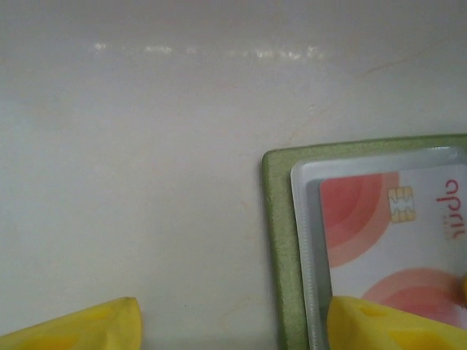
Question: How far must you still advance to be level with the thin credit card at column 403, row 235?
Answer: About 1.6 centimetres

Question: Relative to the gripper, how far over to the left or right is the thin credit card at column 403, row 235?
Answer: Right by 5.3 centimetres

